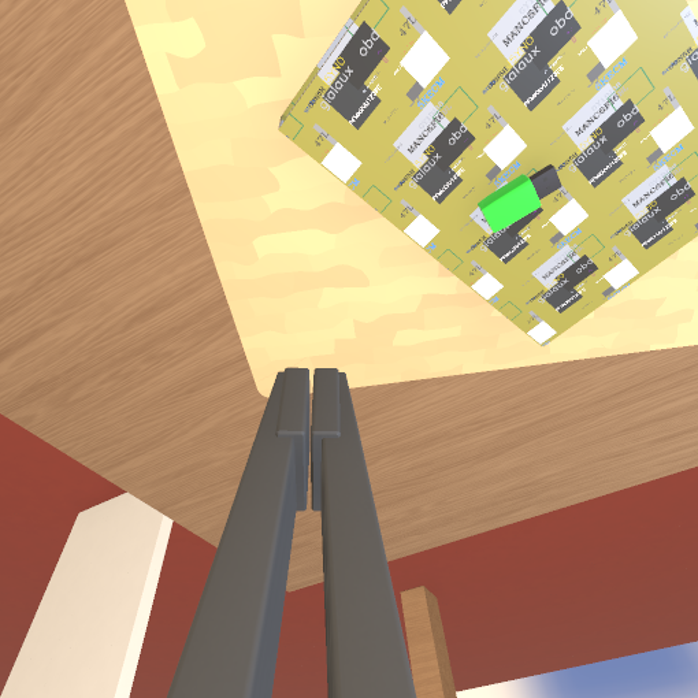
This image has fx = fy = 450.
Q: Depth of the plug at x=518, y=197 from the viewer? Roughly is fine.
A: 9 in
Q: distance camera the book at x=524, y=101
Roughly is fine.
A: 8 in
Q: Distance of the point at x=325, y=345 from the lens? Roughly is fine.
A: 12 in
Q: What's the distance from my viewpoint to the point at x=318, y=326? Roughly is fine.
A: 12 in
Q: Along the viewing direction, how far away is the point at x=622, y=545? Roughly is fine.
A: 92 in
